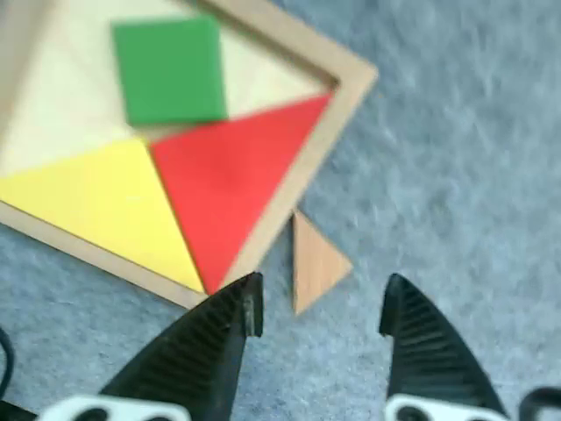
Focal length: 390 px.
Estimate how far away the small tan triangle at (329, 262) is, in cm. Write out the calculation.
True size ≈ 2.4 cm
Endpoints: (293, 262), (350, 262)
Apparent size = 350 - 293 = 57 px
Distance = focal length * true size / apparent size = 390 * 2.4 / 57 = 16.4 cm
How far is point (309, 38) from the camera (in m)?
0.136
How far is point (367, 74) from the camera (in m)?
0.139
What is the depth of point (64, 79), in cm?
14.5
